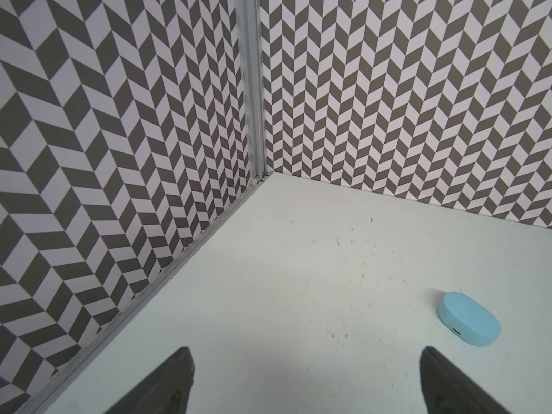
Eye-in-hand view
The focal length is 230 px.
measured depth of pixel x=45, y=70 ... 23.2 centimeters
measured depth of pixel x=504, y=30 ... 33.6 centimeters
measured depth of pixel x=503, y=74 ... 35.5 centimeters
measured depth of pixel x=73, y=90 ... 25.1 centimeters
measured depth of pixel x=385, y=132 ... 46.6 centimeters
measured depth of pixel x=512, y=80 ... 35.3 centimeters
